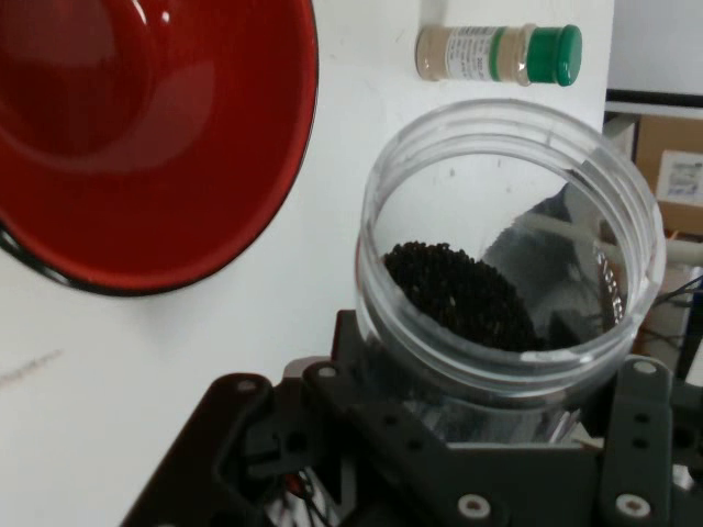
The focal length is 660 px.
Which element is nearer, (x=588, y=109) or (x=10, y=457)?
(x=10, y=457)

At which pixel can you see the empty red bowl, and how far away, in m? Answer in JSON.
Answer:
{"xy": [144, 144], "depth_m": 0.273}

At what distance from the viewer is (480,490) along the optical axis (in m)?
0.097

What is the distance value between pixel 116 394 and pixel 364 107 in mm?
222

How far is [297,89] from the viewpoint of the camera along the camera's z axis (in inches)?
10.91

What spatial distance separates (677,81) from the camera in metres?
0.888

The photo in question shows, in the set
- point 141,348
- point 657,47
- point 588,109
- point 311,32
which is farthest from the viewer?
point 657,47

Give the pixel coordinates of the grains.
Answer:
[461, 295]

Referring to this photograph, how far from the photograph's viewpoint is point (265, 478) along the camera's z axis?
13.3 cm

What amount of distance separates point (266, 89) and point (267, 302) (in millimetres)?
133

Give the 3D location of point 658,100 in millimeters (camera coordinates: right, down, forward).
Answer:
(412, -219, 904)

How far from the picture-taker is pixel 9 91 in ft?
0.762

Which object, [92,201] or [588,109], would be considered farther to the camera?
[588,109]

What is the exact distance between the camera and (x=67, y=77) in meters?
0.248

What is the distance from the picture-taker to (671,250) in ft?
3.616

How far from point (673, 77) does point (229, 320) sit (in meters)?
0.780

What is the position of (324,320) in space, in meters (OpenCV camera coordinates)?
(-0.018, 0.036, 0.420)

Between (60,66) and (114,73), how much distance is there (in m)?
0.022

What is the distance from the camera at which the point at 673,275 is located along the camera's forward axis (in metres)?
1.246
